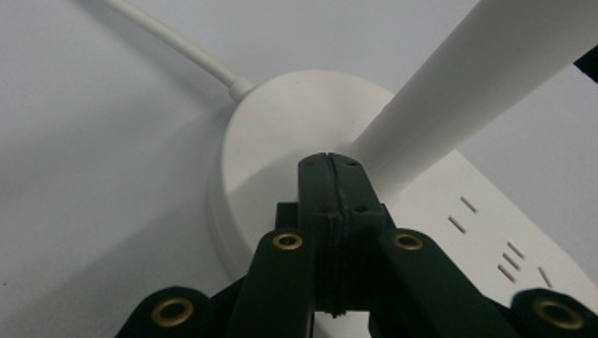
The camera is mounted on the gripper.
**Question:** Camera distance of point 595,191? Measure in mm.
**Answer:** 233 mm.

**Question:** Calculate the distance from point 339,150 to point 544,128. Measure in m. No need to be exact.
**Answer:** 0.20 m.

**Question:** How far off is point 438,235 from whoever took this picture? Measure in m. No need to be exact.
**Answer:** 0.13 m.

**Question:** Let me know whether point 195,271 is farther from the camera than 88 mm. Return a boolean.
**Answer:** True

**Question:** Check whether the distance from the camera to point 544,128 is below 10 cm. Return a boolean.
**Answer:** False

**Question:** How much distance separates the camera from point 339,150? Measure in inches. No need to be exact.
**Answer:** 5 in.

